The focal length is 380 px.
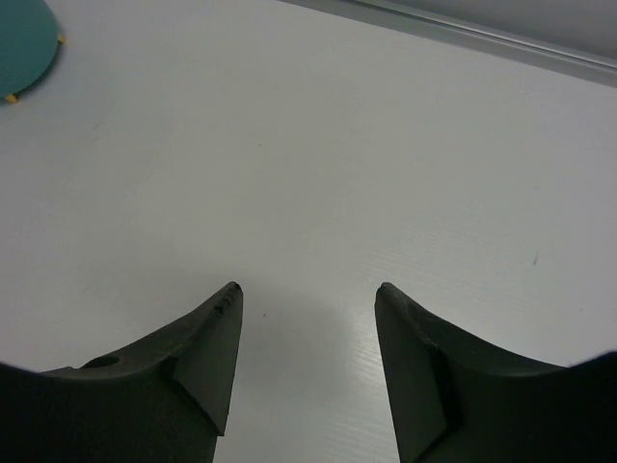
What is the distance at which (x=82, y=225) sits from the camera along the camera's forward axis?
14.82 inches

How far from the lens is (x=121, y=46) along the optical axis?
43.2 centimetres

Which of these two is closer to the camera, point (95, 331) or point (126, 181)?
point (95, 331)

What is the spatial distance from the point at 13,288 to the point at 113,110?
0.207 metres

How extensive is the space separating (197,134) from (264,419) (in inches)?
11.28

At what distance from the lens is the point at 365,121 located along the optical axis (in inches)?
15.65

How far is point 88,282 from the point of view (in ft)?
1.187

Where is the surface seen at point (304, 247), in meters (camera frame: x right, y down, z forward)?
(-0.009, 0.013, 0.364)

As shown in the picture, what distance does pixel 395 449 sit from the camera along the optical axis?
0.317 meters

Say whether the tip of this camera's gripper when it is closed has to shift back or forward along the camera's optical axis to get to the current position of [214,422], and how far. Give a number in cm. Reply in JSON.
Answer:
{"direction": "back", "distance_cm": 4.5}

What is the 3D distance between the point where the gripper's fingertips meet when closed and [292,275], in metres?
0.210

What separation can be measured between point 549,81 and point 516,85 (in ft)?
0.119

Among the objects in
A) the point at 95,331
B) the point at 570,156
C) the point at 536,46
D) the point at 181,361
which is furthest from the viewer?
the point at 536,46

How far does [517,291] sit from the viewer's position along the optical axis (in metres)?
0.347

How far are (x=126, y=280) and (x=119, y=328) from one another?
0.045 m

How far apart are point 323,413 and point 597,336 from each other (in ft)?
0.831

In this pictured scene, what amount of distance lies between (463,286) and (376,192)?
4.76 inches

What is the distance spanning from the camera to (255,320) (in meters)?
0.348

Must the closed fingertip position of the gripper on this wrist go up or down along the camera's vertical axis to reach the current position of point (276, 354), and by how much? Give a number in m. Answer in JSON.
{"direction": "down", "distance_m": 0.085}

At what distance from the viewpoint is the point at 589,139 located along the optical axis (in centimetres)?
38.5

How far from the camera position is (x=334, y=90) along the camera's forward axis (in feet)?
1.340

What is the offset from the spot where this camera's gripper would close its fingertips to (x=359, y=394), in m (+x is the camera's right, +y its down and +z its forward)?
(0.042, 0.117, 0.180)

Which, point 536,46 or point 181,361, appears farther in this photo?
point 536,46

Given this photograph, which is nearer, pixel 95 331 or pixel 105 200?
pixel 95 331

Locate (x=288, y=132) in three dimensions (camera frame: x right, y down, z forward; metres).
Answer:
(-0.026, -0.106, 0.396)

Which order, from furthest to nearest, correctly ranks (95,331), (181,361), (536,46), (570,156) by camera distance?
(536,46) > (570,156) > (95,331) > (181,361)

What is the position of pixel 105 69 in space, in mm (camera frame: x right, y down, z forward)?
(-235, -185, 424)
